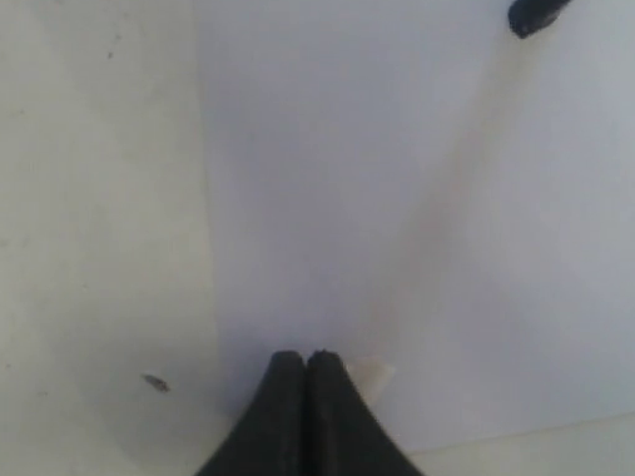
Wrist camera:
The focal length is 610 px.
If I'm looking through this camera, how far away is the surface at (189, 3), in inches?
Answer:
I'd estimate 4.7 inches.
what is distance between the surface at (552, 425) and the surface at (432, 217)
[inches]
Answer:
That's roughly 2.2 inches.
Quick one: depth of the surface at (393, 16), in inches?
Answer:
It's 5.2 inches away.
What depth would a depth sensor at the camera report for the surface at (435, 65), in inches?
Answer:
5.3 inches.
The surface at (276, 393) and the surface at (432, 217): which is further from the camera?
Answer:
Farther: the surface at (432, 217)
